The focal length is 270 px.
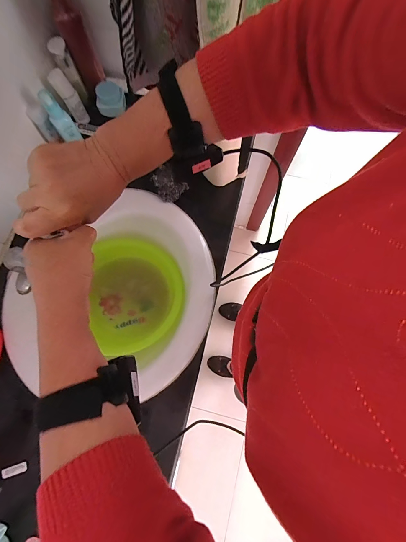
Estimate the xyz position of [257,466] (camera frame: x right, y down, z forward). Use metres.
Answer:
(0.044, 0.158, 0.217)

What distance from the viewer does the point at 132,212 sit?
641mm

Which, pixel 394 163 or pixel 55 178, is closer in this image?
pixel 394 163

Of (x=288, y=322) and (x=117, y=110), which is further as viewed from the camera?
(x=117, y=110)

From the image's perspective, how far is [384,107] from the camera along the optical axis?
227 mm

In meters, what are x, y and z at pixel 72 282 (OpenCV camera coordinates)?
(-0.126, 0.012, 0.260)

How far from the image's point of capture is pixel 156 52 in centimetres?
51.1

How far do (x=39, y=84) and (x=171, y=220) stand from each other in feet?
1.341

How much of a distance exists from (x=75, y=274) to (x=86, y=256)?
0.97 inches

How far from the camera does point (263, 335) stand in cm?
27.4

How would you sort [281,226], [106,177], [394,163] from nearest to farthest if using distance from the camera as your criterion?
[394,163] → [106,177] → [281,226]

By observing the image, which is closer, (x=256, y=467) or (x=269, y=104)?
(x=256, y=467)

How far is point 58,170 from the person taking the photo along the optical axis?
266 mm

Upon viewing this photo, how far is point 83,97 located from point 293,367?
788 mm

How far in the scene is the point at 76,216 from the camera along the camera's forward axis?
28.4cm

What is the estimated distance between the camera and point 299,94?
25.1 centimetres

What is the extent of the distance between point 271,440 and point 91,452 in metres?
0.128

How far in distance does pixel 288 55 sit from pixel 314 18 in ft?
0.095

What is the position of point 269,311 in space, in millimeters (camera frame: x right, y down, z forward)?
(69, 42, 279)

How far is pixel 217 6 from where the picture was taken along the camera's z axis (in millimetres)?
398

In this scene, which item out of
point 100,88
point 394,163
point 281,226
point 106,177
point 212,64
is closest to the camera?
point 394,163

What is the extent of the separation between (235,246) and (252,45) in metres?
1.200

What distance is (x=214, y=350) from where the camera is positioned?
1293 millimetres
